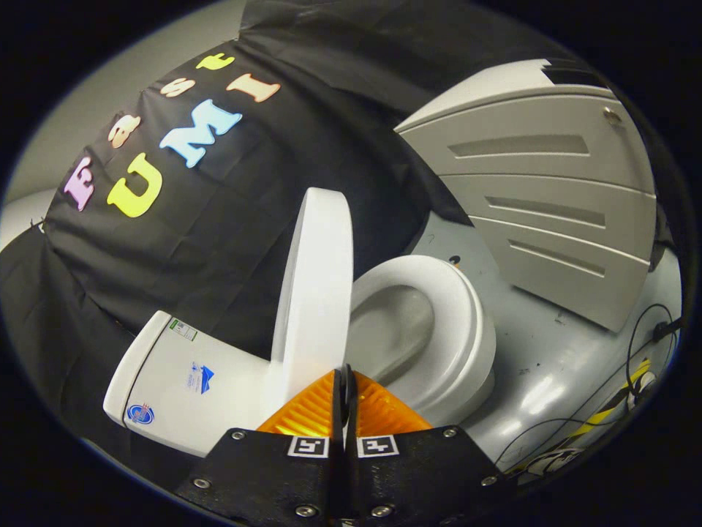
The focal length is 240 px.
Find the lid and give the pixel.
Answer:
(316,282)

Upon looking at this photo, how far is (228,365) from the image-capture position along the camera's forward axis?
373mm

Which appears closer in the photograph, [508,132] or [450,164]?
[508,132]

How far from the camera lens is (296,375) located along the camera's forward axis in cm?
12.1

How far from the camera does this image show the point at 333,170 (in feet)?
3.04

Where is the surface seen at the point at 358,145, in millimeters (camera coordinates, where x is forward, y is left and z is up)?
(935, -35, 596)

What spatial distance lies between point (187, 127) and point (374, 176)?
0.94 metres

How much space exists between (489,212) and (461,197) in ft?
0.19

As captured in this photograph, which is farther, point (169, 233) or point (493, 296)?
point (169, 233)

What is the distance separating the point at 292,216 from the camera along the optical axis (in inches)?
36.13

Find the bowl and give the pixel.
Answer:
(385,329)

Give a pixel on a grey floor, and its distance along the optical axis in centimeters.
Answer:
[531,366], 36.7 centimeters

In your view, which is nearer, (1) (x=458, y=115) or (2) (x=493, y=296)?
(1) (x=458, y=115)

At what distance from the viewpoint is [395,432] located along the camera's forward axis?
2.86 inches

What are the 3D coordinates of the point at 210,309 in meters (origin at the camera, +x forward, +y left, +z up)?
(0.887, 0.601, -0.219)

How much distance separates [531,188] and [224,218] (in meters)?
0.97

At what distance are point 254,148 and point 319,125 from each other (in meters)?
0.30

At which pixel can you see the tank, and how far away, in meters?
(180, 380), 0.262 meters

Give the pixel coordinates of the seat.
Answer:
[459,322]

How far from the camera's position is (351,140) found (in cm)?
92.4

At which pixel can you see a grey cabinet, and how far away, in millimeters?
(546,212), 222 millimeters

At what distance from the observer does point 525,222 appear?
0.28 m

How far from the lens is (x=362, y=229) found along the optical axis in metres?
1.00
